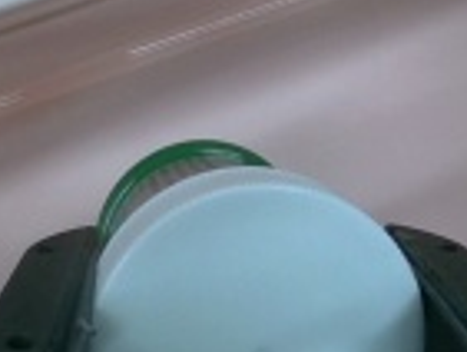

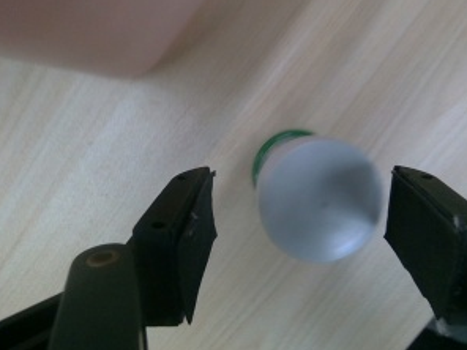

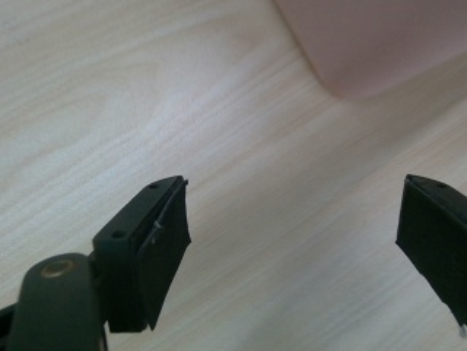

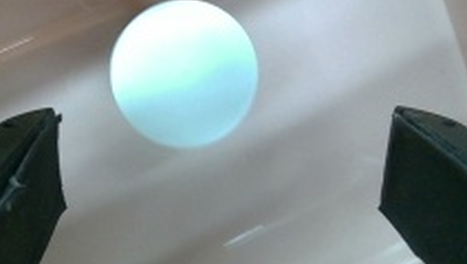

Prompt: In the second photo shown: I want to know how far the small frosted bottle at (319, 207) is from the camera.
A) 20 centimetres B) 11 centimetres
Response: B

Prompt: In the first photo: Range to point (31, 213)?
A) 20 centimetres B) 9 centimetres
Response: A

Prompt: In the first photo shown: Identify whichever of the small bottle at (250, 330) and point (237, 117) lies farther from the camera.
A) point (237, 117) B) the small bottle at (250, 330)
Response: A

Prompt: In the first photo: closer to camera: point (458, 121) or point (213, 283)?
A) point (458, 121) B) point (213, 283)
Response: B

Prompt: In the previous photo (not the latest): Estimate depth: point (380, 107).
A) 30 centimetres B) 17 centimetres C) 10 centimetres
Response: B

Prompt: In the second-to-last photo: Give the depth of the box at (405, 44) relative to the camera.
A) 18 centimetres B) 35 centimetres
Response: A

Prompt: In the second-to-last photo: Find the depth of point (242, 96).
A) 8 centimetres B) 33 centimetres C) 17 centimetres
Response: C

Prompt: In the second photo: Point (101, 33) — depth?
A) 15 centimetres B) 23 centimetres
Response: A

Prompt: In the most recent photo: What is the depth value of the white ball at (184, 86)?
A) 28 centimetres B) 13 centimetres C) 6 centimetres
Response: B

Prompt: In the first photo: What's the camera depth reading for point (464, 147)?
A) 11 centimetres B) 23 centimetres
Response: B

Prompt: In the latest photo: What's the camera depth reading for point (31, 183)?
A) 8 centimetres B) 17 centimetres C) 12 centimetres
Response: A

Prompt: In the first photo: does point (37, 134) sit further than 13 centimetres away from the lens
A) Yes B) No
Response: A

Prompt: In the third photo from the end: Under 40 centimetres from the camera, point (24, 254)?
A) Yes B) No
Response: A

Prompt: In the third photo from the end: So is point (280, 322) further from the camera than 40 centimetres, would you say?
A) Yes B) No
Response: B

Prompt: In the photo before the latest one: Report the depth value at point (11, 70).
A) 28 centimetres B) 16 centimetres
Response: B

